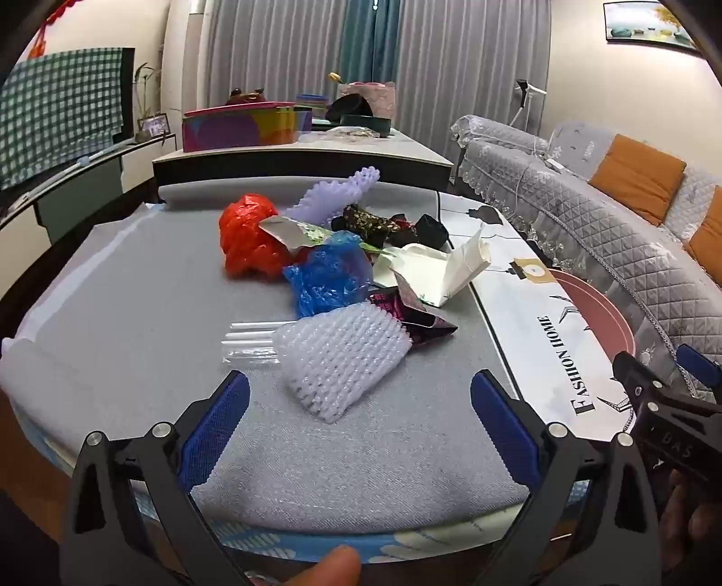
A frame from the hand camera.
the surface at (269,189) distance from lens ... 42 cm
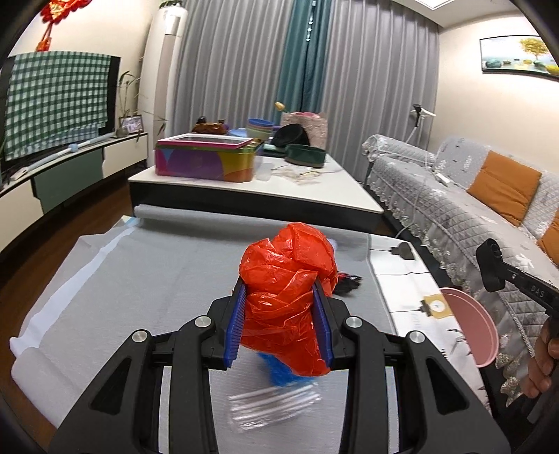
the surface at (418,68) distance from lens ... 154 cm
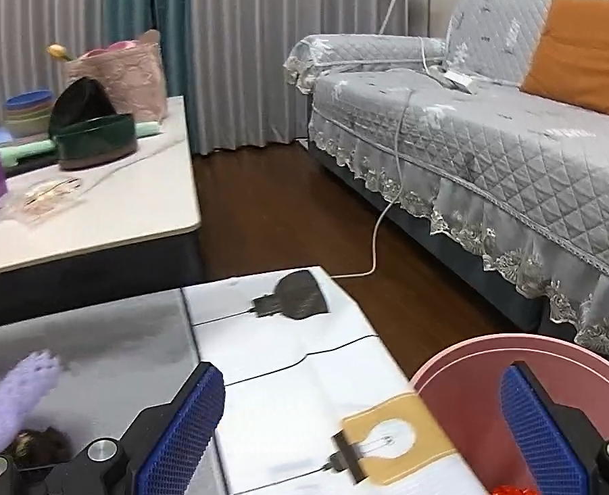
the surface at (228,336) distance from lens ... 35 cm
